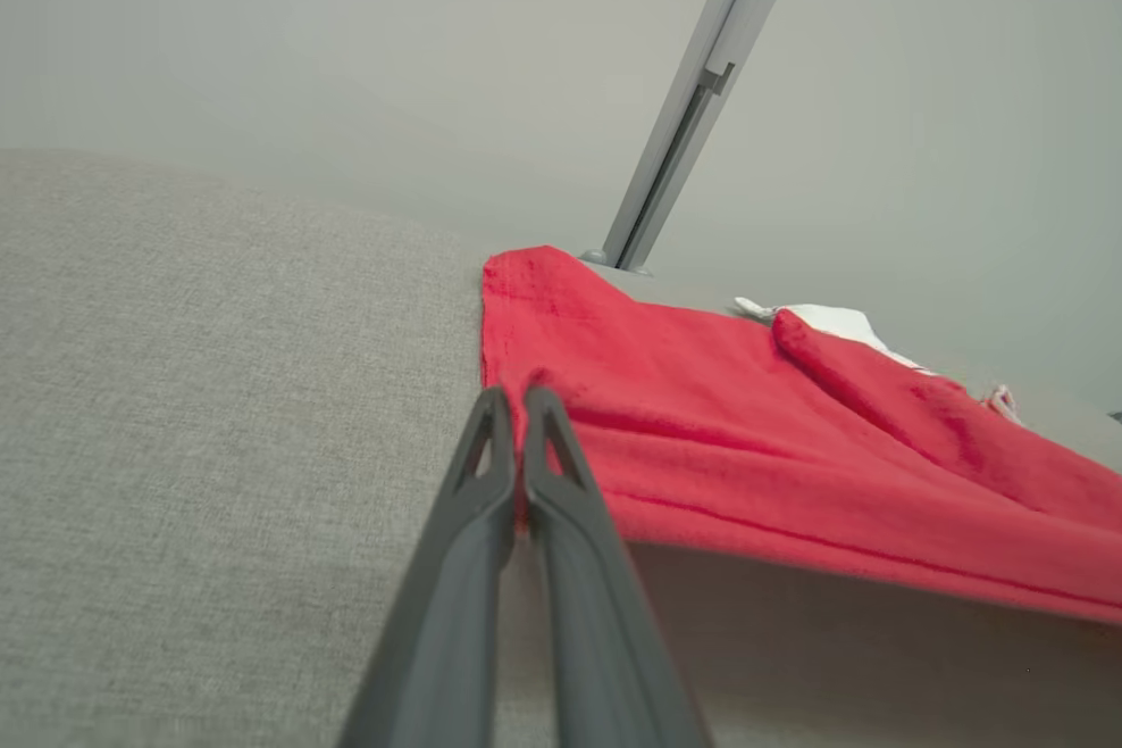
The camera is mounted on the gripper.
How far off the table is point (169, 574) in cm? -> 0.0 centimetres
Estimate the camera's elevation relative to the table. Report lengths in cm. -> 17.8 centimetres
